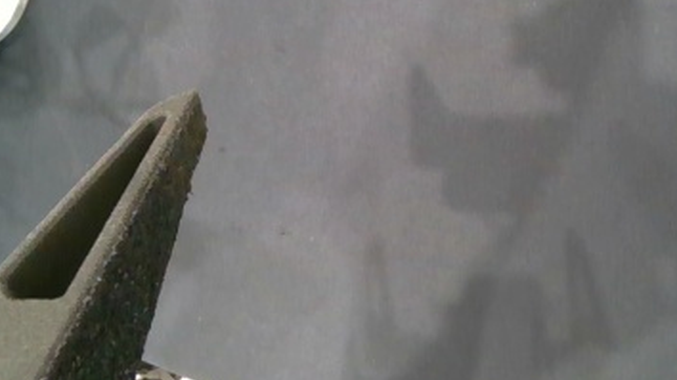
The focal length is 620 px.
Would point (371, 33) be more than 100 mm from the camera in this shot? Yes
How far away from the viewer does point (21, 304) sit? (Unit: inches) Close to 3.2 in.
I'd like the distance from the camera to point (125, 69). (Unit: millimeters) It's about 368 mm away.
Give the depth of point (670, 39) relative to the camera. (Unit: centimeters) Point (670, 39) sits about 26.6 cm away.
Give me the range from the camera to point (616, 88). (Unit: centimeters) 28.0 cm from the camera.
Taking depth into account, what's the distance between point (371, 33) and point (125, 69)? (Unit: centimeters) Roughly 15.2 cm in a straight line.
